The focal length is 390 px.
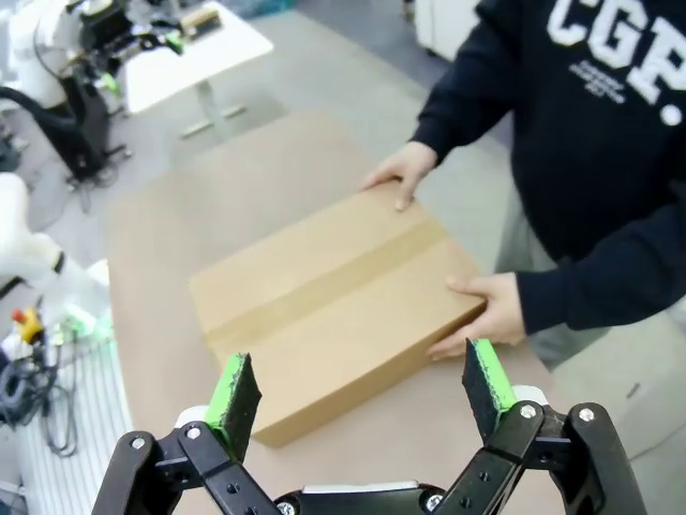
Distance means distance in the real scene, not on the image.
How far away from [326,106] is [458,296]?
2.277 m

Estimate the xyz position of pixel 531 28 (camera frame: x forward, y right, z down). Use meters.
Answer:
(0.403, 0.246, -0.313)

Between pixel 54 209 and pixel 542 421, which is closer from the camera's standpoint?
pixel 542 421

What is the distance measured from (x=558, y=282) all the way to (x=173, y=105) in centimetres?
315.4

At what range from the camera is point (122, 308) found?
65.1 centimetres

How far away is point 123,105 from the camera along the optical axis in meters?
2.892

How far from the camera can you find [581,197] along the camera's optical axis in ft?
1.497

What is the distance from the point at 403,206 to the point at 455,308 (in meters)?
0.173

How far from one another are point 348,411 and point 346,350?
11.7 cm

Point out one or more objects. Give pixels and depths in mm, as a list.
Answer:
- box (327, 306): 477 mm

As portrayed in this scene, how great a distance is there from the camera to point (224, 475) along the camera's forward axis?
80 millimetres

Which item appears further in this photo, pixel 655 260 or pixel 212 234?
pixel 212 234

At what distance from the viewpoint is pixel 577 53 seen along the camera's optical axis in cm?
35.0

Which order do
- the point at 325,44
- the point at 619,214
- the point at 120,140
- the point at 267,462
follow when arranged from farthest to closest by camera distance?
the point at 325,44
the point at 120,140
the point at 267,462
the point at 619,214

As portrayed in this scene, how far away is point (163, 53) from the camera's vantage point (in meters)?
1.487

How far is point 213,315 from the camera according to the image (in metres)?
0.490

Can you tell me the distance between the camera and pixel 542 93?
17.35 inches

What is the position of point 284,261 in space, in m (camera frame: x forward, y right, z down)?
(0.524, -0.079, -0.009)
